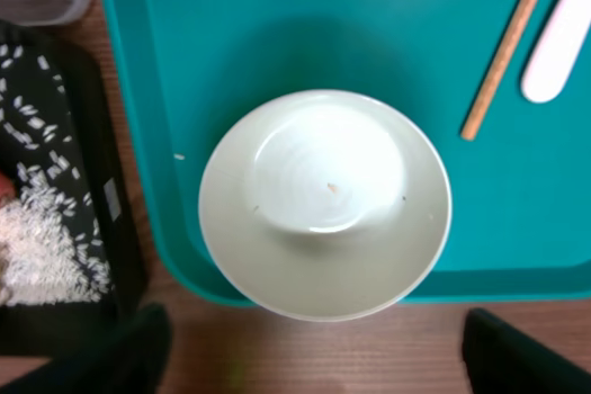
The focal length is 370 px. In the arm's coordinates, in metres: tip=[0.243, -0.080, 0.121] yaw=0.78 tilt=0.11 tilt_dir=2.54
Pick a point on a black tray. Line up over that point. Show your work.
Black tray: pixel (44, 330)
Where the gripper would land: (320, 177)
Offset right in the picture ~ -0.185 m
Offset up in the picture ~ -0.109 m
Picture right, in the arm's axes = (cos(yaw), sin(yaw)) = (cos(0.78), sin(0.78)) = (0.711, 0.703)
Picture up, in the arm's axes = (-sin(yaw), cos(yaw)) = (-0.703, 0.711)
Move = offset right * picture right + offset up * picture up = -0.185 * (0.711, 0.703) + (-0.109) * (-0.703, 0.711) = (-0.055, -0.208) m
Goal = tip + move = (0.243, -0.080) + (-0.055, -0.208) = (0.188, -0.288) m
Length of the move = sqrt((-0.055)**2 + (-0.208)**2) = 0.215 m
Lined up already (within 0.02 m)? 0.215 >= 0.02, so no
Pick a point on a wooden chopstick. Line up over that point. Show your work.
Wooden chopstick: pixel (517, 23)
Where the gripper would land: (320, 177)
Offset right in the picture ~ 0.095 m
Offset up in the picture ~ 0.083 m
Picture right, in the arm's axes = (cos(yaw), sin(yaw)) = (cos(0.78), sin(0.78)) = (0.711, 0.703)
Picture up, in the arm's axes = (-sin(yaw), cos(yaw)) = (-0.703, 0.711)
Move = offset right * picture right + offset up * picture up = 0.095 * (0.711, 0.703) + 0.083 * (-0.703, 0.711) = (0.009, 0.126) m
Goal = tip + move = (0.243, -0.080) + (0.009, 0.126) = (0.252, 0.046) m
Length of the move = sqrt(0.009**2 + 0.126**2) = 0.126 m
Lined up already (within 0.02 m)? 0.126 >= 0.02, so no
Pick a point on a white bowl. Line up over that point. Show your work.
White bowl: pixel (324, 196)
Where the gripper would land: (320, 177)
Offset right in the picture ~ 0.003 m
Offset up in the picture ~ -0.011 m
Picture right, in the arm's axes = (cos(yaw), sin(yaw)) = (cos(0.78), sin(0.78)) = (0.711, 0.703)
Picture up, in the arm's axes = (-sin(yaw), cos(yaw)) = (-0.703, 0.711)
Move = offset right * picture right + offset up * picture up = 0.003 * (0.711, 0.703) + (-0.011) * (-0.703, 0.711) = (0.010, -0.006) m
Goal = tip + move = (0.243, -0.080) + (0.010, -0.006) = (0.253, -0.086) m
Length of the move = sqrt(0.010**2 + (-0.006)**2) = 0.012 m
Lined up already (within 0.02 m)? 0.012 < 0.02, so yes
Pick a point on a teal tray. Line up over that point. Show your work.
Teal tray: pixel (562, 175)
Where the gripper would land: (320, 177)
Offset right in the picture ~ 0.139 m
Offset up in the picture ~ 0.004 m
Picture right, in the arm's axes = (cos(yaw), sin(yaw)) = (cos(0.78), sin(0.78)) = (0.711, 0.703)
Picture up, in the arm's axes = (-sin(yaw), cos(yaw)) = (-0.703, 0.711)
Move = offset right * picture right + offset up * picture up = 0.139 * (0.711, 0.703) + 0.004 * (-0.703, 0.711) = (0.096, 0.101) m
Goal = tip + move = (0.243, -0.080) + (0.096, 0.101) = (0.339, 0.021) m
Length of the move = sqrt(0.096**2 + 0.101**2) = 0.139 m
Lined up already (within 0.02 m)? 0.139 >= 0.02, so no
